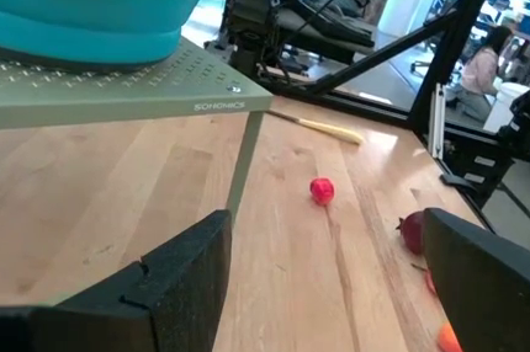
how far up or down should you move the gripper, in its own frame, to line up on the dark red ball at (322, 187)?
down: 14.1 cm
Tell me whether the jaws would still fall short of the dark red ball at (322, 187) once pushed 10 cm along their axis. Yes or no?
yes
